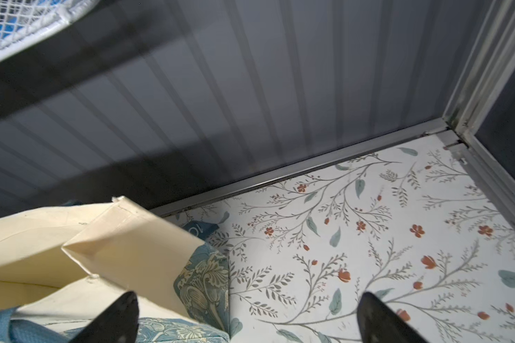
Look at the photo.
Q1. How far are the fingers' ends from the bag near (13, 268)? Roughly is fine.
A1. 42 cm

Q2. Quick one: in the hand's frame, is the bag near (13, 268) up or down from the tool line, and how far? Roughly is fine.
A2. 18 cm down

